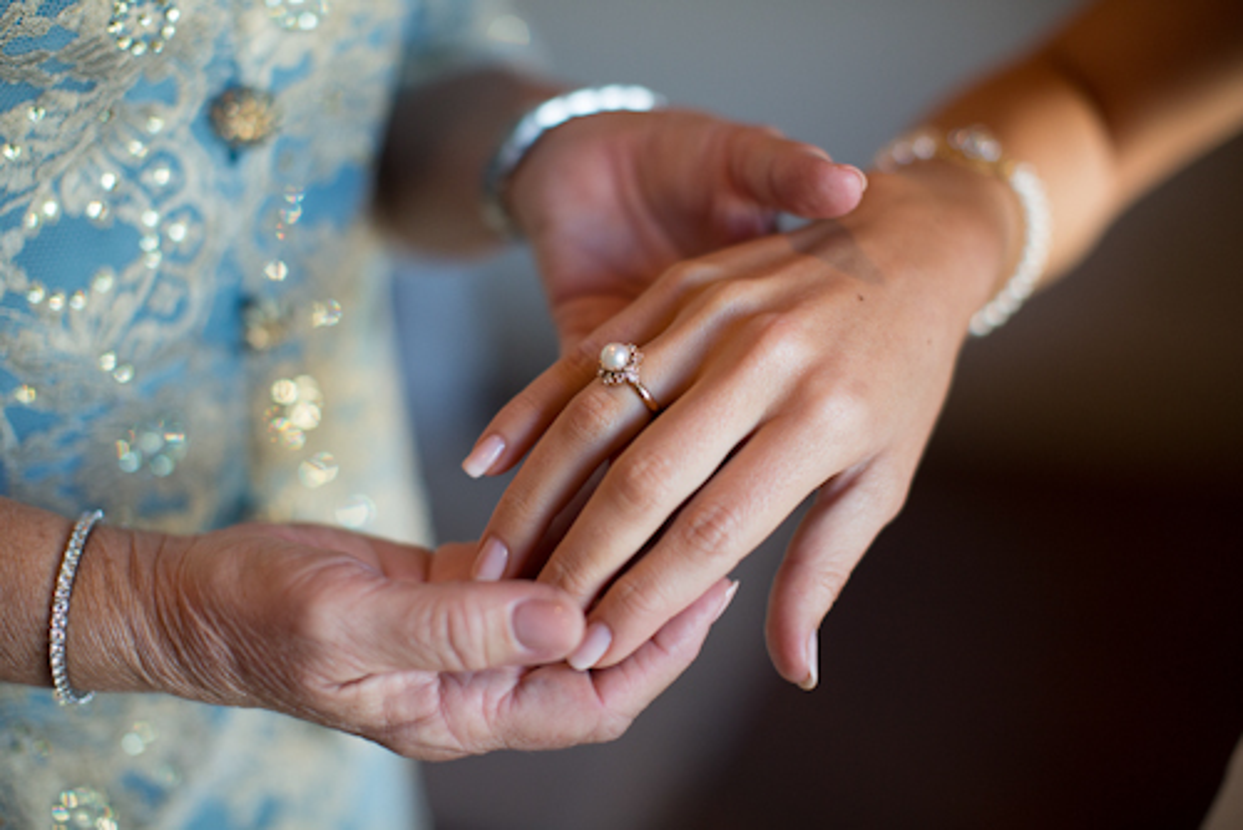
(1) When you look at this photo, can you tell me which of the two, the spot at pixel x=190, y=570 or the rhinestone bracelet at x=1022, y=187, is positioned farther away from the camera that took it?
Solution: the rhinestone bracelet at x=1022, y=187
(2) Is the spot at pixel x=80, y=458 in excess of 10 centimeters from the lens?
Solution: yes
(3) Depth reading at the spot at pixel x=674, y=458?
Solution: 18.6 centimeters
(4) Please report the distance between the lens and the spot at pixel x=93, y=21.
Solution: 18.8 centimeters
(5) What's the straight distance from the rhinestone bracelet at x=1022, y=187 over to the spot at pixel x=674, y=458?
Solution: 15.6 centimeters
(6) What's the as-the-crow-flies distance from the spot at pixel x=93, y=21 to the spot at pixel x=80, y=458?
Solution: 9.2 centimeters
